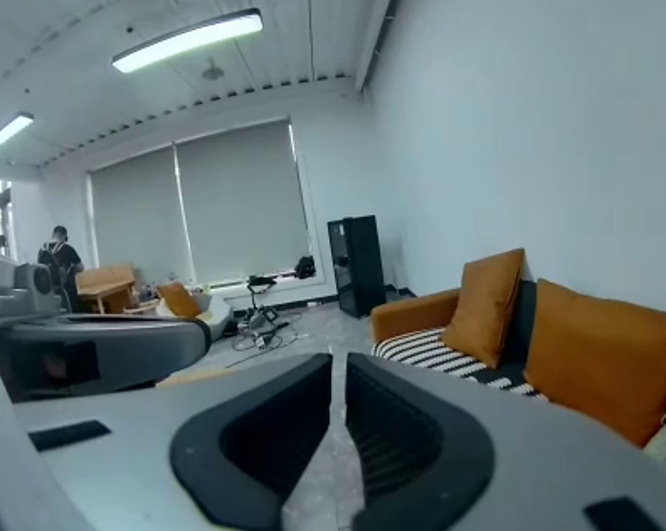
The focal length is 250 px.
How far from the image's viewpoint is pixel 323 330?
8.404 feet

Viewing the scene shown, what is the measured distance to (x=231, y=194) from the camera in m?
3.296

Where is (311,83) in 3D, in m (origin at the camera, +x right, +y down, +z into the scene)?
(-0.310, -2.437, 2.884)

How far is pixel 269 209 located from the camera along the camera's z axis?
334.9 centimetres

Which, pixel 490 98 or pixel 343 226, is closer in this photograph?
pixel 490 98

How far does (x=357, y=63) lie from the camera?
246.4cm

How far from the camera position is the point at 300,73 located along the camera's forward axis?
8.550 feet

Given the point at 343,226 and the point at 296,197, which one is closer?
the point at 343,226

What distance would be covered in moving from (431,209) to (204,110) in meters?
3.235

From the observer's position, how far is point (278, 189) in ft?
10.848

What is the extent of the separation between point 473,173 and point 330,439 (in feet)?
5.445

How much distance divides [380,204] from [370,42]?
6.192 ft

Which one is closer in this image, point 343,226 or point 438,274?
point 438,274

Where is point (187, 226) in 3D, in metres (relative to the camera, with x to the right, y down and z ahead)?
(-2.085, -0.521, 3.338)

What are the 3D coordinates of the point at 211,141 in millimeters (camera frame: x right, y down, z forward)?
(-1765, -1716, 3165)

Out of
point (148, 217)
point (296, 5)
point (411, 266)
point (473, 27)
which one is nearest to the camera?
point (473, 27)

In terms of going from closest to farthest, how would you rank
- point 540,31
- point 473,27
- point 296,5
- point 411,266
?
point 540,31
point 473,27
point 296,5
point 411,266

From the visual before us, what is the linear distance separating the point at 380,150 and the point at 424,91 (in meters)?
1.500

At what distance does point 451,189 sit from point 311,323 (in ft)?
6.500

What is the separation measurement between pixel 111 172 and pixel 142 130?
36.14 inches

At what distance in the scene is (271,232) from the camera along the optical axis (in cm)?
340.4

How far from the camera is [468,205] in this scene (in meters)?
1.397

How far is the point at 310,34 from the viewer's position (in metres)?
1.899
